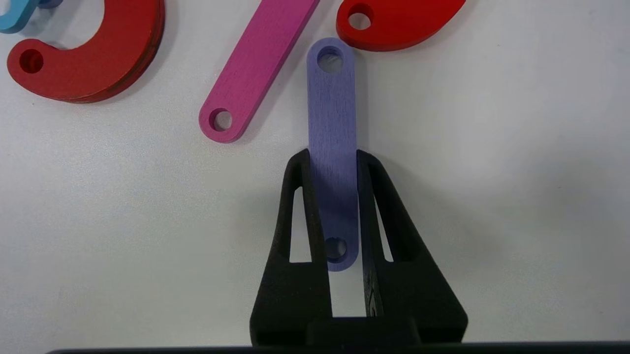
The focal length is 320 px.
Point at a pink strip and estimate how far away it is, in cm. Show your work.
Pixel: (258, 64)
Opposite edges: (232, 51), (276, 76)
Size in pixels = √((276 − 232)² + (76 − 51)²) = 51 px
Real size ≈ 1.9 cm
Distance from the camera = focal length × real size / size in pixels = 320 × 1.9 / 51 = 11.9 cm
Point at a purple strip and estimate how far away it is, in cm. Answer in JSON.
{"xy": [331, 123], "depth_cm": 11.8}
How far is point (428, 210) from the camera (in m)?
0.117
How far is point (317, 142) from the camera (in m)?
0.118
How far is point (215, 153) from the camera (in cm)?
12.3
